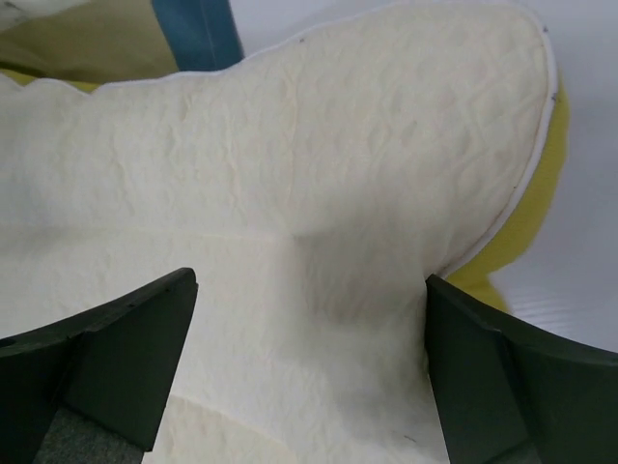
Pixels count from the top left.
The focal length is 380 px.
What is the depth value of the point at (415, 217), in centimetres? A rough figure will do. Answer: 14 centimetres.
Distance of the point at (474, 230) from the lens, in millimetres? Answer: 138 millimetres.
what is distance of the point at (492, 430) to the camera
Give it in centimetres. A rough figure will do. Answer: 8 centimetres.
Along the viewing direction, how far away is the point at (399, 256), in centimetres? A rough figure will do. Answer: 14 centimetres.
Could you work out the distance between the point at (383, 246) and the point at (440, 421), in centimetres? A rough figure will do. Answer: 6 centimetres.
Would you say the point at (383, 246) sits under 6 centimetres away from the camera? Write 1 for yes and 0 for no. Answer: 0
